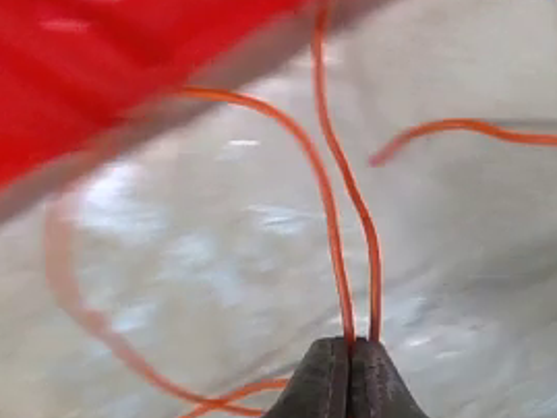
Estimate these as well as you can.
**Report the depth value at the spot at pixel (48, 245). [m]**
0.217

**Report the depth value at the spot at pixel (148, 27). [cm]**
14.4

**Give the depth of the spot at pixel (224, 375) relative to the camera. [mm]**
206

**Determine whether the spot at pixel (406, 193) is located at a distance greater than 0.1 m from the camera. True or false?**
true

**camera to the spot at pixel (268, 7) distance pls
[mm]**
145

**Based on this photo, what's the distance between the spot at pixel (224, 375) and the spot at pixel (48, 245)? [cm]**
5.7

